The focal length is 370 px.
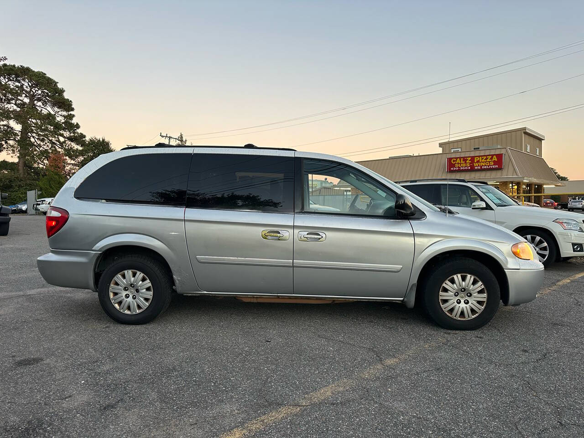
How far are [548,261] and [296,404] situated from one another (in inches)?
272

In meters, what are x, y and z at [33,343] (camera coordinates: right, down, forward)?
(-2.47, 1.19, 3.59)

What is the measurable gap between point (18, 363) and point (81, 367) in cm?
57

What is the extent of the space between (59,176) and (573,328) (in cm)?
4317

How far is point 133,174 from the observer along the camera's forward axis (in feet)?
13.8

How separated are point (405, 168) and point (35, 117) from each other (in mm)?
40987

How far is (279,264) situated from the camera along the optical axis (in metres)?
3.96

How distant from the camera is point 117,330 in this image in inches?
155

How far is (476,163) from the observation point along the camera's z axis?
29656 mm

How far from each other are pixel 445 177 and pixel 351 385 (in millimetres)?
30558

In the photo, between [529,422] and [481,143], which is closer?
[529,422]

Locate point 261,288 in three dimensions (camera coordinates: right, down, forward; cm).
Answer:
(-33, 75, 405)

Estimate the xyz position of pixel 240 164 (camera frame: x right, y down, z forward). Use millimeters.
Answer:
(-575, -600, 4160)

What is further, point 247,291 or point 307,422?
point 247,291

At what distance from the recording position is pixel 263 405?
2.54 metres

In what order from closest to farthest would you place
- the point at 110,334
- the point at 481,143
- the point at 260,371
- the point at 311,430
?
the point at 311,430, the point at 260,371, the point at 110,334, the point at 481,143

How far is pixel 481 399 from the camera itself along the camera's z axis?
2.65 m

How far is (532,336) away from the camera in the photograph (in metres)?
3.88

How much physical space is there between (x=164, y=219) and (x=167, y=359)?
1.47 m

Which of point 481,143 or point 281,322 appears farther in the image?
point 481,143

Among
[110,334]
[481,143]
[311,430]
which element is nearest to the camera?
[311,430]

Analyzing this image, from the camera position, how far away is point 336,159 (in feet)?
14.0

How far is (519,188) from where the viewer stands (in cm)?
3039
